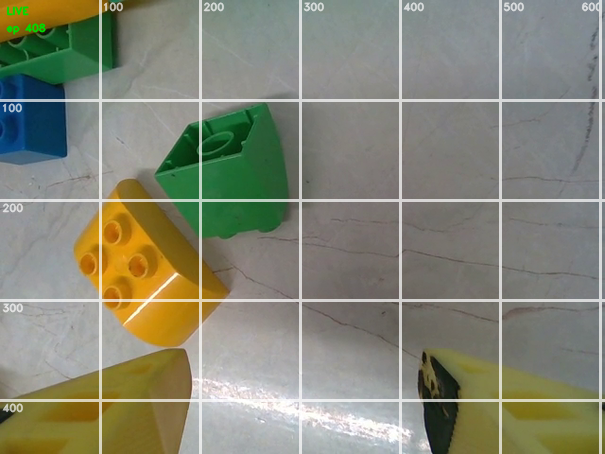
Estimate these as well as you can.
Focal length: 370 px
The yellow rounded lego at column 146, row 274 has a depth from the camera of twelve centimetres.
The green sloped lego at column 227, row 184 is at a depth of eleven centimetres.
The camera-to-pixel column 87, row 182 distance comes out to sixteen centimetres.
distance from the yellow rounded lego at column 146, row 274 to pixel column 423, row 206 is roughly nine centimetres
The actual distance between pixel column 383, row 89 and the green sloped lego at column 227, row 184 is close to six centimetres.
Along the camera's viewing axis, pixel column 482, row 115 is eleven centimetres out.
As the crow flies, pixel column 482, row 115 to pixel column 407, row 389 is nine centimetres.
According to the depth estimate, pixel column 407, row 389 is twelve centimetres from the camera.
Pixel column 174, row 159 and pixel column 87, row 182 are seven centimetres apart.
